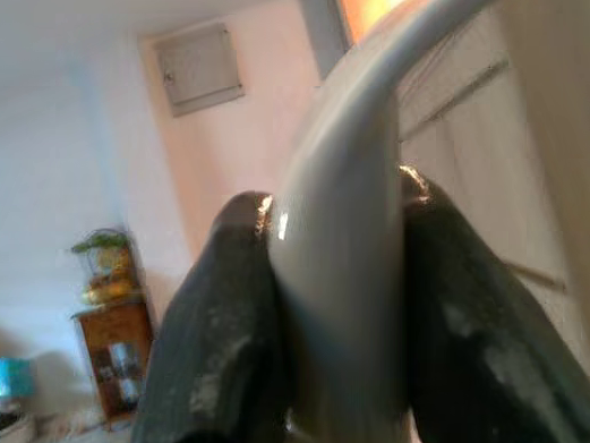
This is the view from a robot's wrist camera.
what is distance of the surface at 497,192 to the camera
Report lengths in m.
0.771
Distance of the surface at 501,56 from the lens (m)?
0.672
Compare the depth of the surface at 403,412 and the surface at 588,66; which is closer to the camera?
surface at 403,412
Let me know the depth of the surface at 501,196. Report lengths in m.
0.766
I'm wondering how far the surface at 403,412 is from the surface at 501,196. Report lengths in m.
0.769
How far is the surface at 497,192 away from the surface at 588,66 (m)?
0.218
